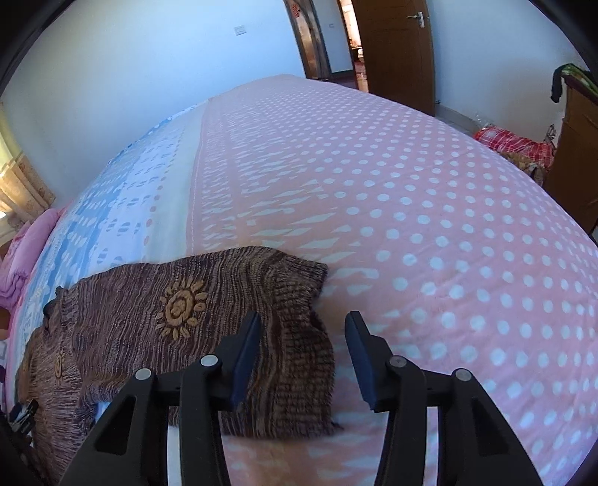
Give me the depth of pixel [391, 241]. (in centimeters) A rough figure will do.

16 cm

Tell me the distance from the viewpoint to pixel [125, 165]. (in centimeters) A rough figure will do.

57 cm

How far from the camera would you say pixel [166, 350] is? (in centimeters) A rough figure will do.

15 cm

